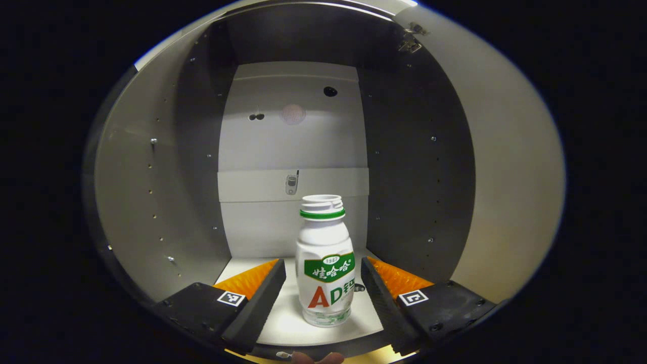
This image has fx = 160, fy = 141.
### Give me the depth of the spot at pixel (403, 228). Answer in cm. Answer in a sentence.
The spot at pixel (403, 228) has a depth from the camera of 25.3 centimeters.

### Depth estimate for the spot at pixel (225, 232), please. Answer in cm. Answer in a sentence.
The camera sees the spot at pixel (225, 232) at a depth of 31.9 centimeters.

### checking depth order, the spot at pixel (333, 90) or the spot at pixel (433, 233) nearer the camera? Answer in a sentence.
Of the spot at pixel (333, 90) and the spot at pixel (433, 233), the one in front from the camera's view is the spot at pixel (433, 233).

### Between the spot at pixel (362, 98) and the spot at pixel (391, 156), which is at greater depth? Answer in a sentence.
For the spot at pixel (362, 98) versus the spot at pixel (391, 156), the deeper object is the spot at pixel (362, 98).

